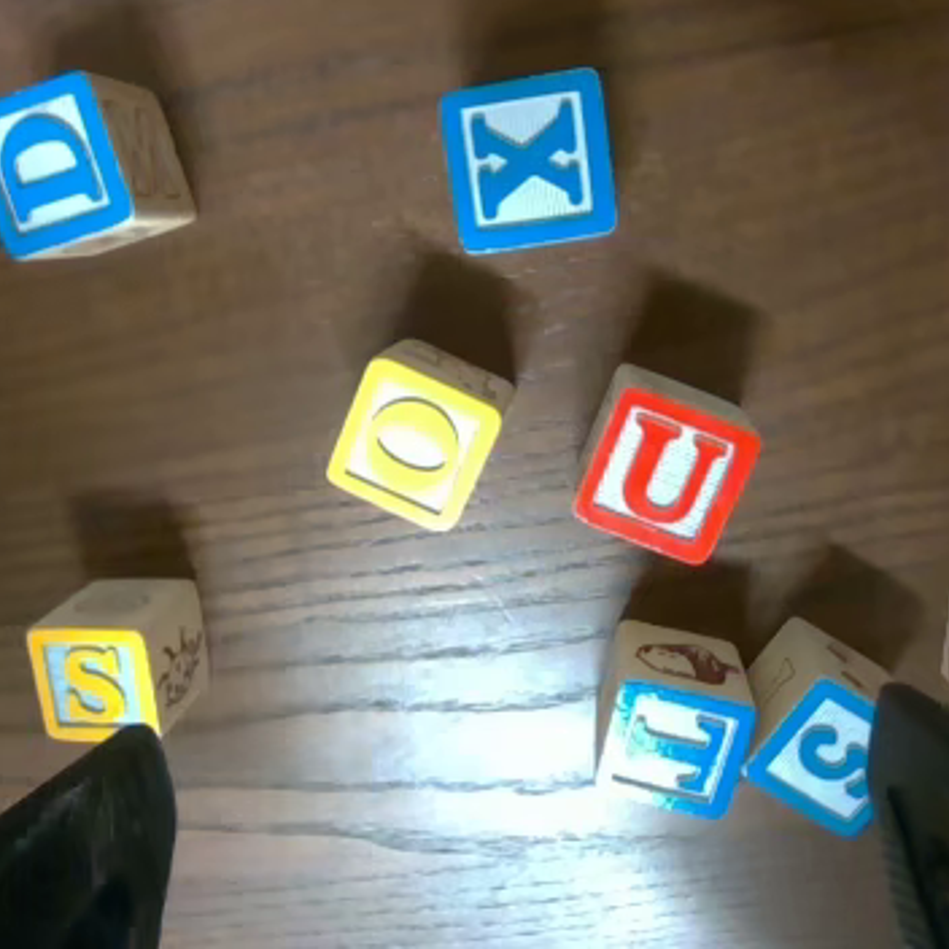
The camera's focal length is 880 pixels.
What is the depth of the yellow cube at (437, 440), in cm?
17.8
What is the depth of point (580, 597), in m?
0.219
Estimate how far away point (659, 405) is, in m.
0.174
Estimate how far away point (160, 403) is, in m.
0.218
